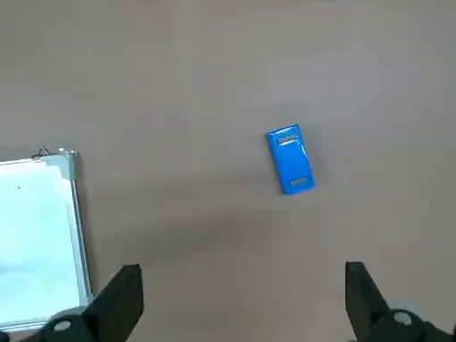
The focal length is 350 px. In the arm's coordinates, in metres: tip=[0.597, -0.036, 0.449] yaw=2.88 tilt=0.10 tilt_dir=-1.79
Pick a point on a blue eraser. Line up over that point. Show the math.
Blue eraser: at (285, 140)
Going straight down, the gripper lands at: (263, 171)
Error right in the picture: about 0.037 m
Error up in the picture: about 0.054 m
Picture right, in the arm's axes = (cos(yaw), sin(yaw)) = (cos(2.88), sin(2.88)) = (-0.966, 0.259)
Picture up, in the arm's axes = (-sin(yaw), cos(yaw)) = (-0.259, -0.966)
Move = error right * picture right + error up * picture up = 0.037 * (-0.966, 0.259) + 0.054 * (-0.259, -0.966) = (-0.050, -0.043) m
Goal = tip + move = (0.597, -0.036) + (-0.050, -0.043) = (0.547, -0.079) m
Length of the move = sqrt((-0.050)^2 + (-0.043)^2) = 0.066 m
Lined up before moving (within 0.02 m)? 0.066 >= 0.02, so no
